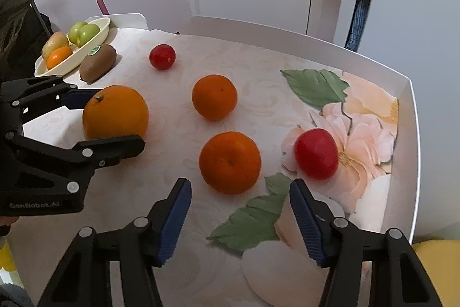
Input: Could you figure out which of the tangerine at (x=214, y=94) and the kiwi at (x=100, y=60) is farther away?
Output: kiwi
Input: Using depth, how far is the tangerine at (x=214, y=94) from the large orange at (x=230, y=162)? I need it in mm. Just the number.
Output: 59
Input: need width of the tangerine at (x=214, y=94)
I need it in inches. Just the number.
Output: 1.4
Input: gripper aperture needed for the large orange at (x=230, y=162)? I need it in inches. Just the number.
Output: 1.4
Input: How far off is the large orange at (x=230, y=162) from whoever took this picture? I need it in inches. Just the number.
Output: 4.3
